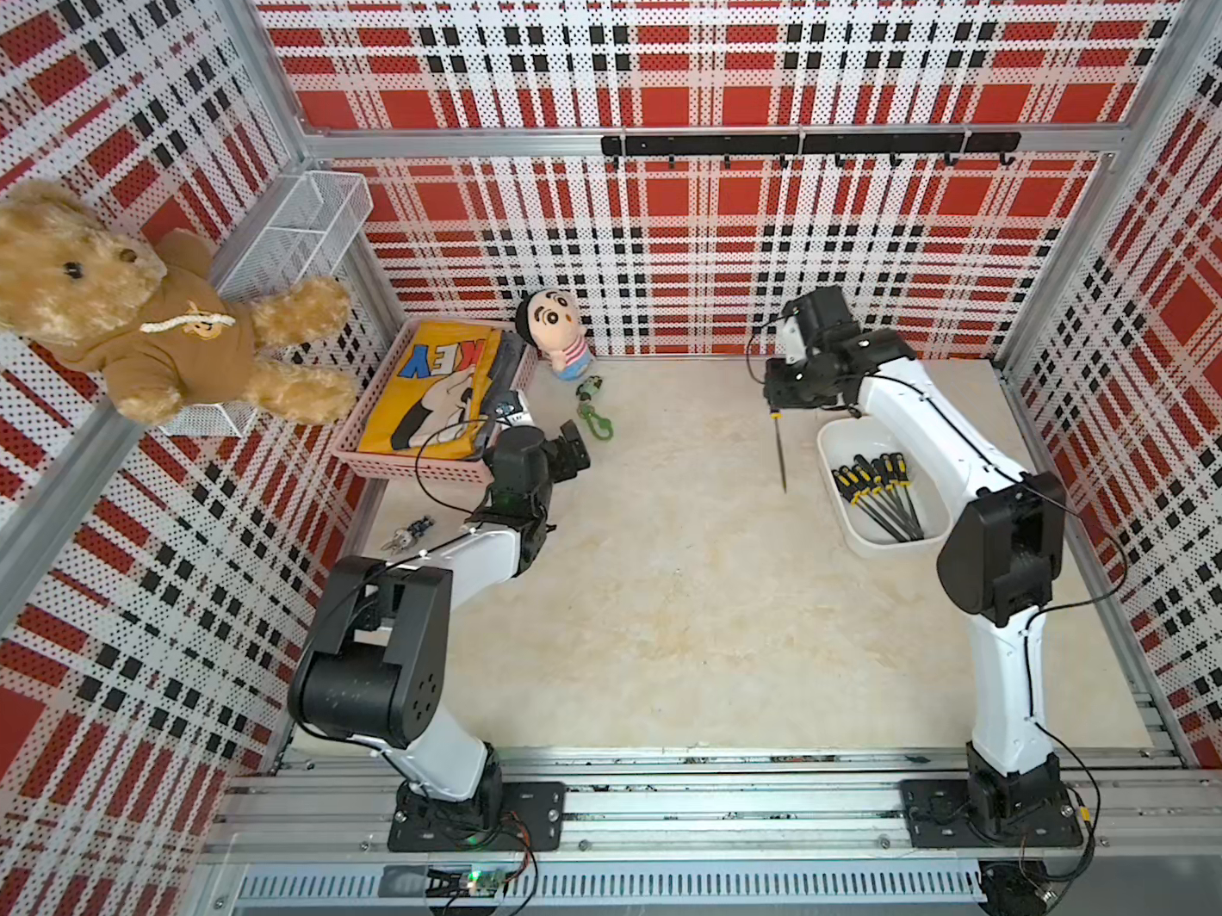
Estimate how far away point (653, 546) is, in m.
0.99
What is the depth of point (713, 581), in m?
0.96
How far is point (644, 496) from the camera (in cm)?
104.6
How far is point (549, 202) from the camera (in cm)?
101.8
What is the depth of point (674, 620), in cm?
90.7
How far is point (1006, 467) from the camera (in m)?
0.57
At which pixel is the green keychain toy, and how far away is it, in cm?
(602, 427), 114.0 cm
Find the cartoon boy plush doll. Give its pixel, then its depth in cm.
(554, 321), 110.2 cm
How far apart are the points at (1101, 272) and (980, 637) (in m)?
0.72
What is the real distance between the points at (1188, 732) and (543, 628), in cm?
88.8
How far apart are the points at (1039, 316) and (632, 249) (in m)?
0.75
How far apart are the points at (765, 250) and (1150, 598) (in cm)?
79.4
